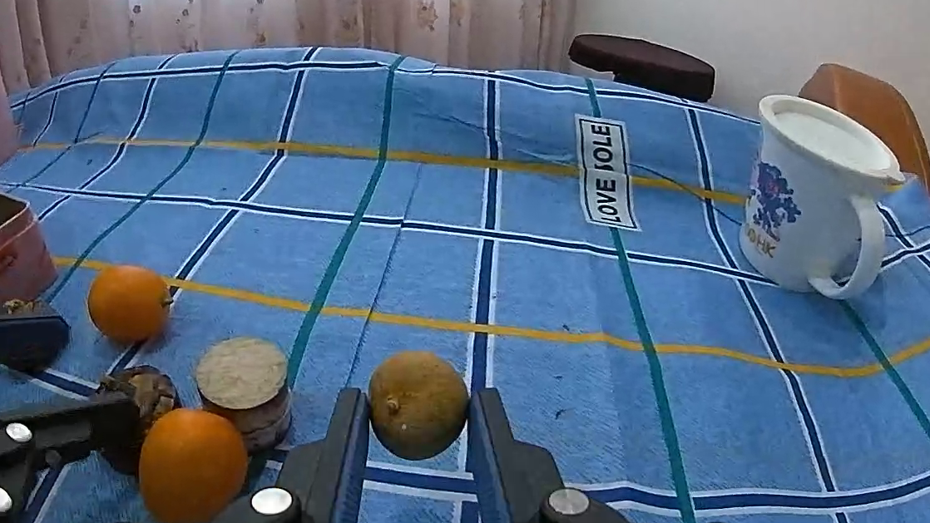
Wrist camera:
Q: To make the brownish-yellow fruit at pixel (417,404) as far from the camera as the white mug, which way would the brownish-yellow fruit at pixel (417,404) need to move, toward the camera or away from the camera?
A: away from the camera
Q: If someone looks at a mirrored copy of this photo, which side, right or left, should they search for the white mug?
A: left
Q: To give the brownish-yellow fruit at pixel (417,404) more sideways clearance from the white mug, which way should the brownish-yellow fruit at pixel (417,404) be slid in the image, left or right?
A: left
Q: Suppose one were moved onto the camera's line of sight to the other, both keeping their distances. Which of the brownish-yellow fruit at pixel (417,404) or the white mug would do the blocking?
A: the brownish-yellow fruit
